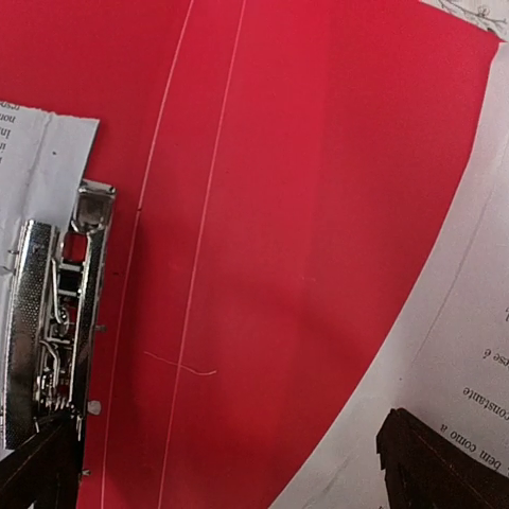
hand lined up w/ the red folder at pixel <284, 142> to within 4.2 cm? no
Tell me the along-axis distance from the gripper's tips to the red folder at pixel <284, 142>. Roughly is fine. approximately 6 cm
